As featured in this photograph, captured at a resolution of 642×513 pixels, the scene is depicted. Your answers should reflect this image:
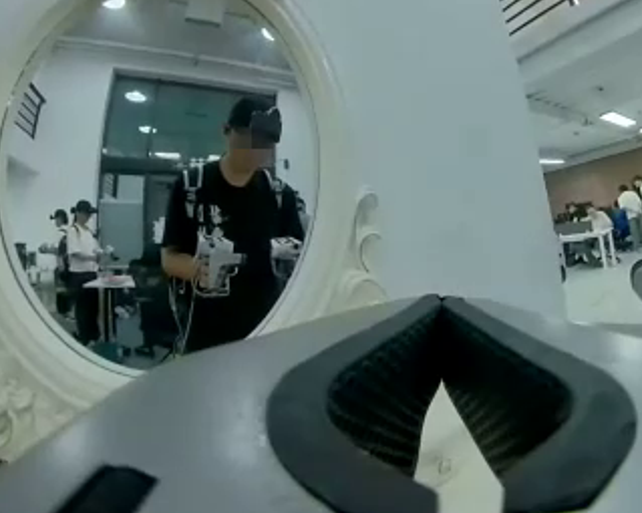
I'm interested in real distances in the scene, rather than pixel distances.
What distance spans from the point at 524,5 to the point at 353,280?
374.1 cm

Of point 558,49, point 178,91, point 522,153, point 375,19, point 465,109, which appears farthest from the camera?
point 558,49

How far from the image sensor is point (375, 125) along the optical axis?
47.4cm

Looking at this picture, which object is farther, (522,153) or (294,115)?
(522,153)

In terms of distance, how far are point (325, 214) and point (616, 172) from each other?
5.53 meters

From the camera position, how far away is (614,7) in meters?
1.01

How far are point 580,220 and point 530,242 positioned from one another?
4679 millimetres

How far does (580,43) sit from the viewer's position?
4.737 feet

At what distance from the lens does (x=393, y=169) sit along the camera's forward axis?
491 mm

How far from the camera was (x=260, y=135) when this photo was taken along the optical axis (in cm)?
43.5

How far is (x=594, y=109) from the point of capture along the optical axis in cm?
259.9

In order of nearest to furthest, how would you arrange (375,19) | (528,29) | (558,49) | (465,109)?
(375,19) → (465,109) → (558,49) → (528,29)

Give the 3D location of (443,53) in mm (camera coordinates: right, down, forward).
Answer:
(255, -454, 537)

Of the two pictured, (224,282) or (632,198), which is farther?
(632,198)

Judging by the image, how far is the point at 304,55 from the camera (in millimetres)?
420

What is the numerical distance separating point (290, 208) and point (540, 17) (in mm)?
3325

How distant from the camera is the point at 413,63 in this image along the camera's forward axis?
50.3 centimetres

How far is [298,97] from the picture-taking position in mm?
448

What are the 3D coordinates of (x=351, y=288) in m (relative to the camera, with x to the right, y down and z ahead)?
(0.041, 0.046, 0.445)

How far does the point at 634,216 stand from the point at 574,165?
1375 mm

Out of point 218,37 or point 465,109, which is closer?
point 218,37

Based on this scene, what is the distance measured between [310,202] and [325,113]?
0.459 ft

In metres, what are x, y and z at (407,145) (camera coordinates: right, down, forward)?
(0.148, -0.195, 0.501)
